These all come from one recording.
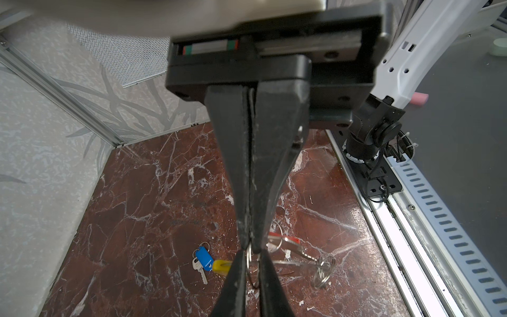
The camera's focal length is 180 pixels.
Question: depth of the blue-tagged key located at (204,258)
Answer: 0.359 m.

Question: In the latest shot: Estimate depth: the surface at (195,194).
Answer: 0.453 m.

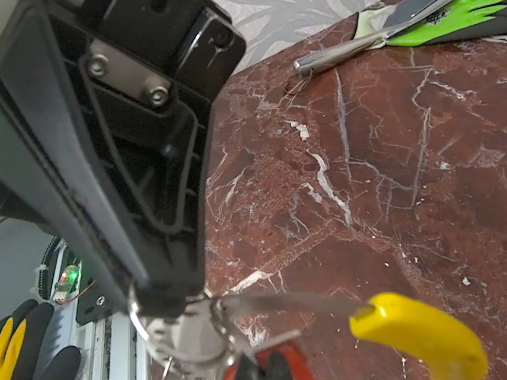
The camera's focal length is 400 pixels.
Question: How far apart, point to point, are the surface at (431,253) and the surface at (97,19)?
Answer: 0.335 m.

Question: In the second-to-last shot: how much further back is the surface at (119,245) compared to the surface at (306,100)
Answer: 0.357 m.

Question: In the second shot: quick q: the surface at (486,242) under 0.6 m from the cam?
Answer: Yep.

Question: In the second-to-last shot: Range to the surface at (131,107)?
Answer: 0.612 m.

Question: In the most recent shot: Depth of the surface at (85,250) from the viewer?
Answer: 0.090 m.

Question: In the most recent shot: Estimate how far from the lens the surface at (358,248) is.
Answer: 0.396 m.

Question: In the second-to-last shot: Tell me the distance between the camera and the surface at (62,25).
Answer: 0.429 m.

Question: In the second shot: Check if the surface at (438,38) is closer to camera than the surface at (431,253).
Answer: Nope.

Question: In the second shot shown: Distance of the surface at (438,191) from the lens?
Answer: 0.403 m.

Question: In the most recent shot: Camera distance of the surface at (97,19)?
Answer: 0.128 m.

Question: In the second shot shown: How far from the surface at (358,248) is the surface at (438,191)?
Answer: 0.099 m.

